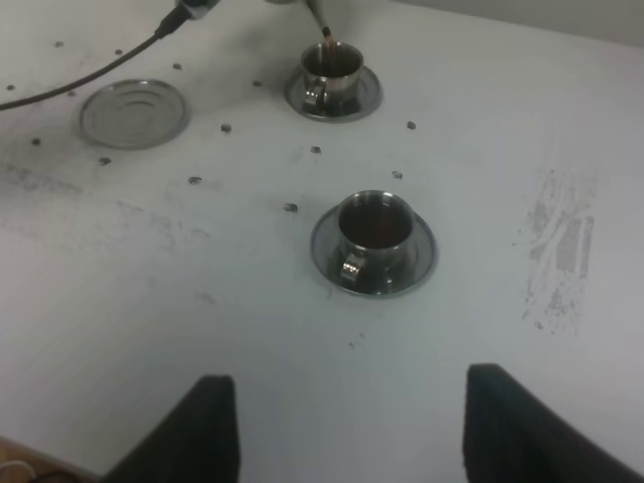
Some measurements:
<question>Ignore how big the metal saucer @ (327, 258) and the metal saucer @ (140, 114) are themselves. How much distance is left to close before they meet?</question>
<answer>17.0 cm</answer>
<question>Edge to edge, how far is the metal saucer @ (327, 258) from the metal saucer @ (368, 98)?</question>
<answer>12.4 cm</answer>
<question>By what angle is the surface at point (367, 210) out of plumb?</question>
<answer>76 degrees</answer>
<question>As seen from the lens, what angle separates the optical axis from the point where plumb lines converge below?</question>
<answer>41 degrees</answer>
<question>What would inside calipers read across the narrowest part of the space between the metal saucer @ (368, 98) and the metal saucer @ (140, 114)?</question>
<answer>9.2 cm</answer>
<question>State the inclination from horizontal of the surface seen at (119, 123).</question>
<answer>0 degrees</answer>
